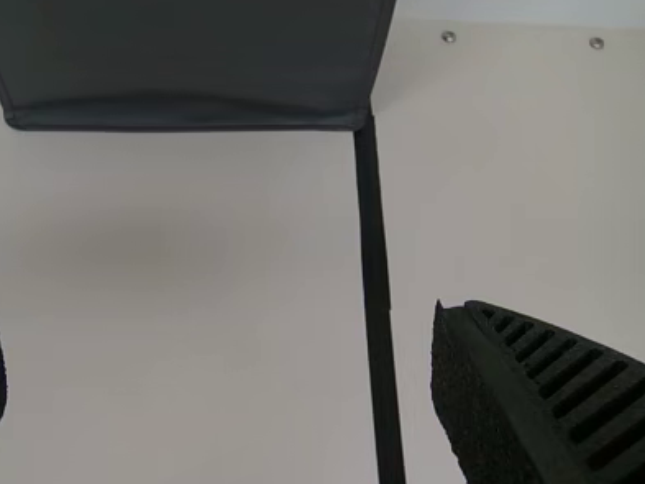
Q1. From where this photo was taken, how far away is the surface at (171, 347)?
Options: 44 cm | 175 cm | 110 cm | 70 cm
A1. 44 cm

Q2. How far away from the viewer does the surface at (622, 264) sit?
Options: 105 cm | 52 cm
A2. 52 cm

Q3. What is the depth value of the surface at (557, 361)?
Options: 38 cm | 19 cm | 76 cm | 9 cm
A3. 9 cm

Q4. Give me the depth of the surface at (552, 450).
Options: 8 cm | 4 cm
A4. 8 cm

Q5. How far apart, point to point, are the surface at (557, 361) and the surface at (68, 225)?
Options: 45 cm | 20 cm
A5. 45 cm

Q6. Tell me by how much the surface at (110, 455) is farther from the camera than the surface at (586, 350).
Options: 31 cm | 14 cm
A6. 31 cm

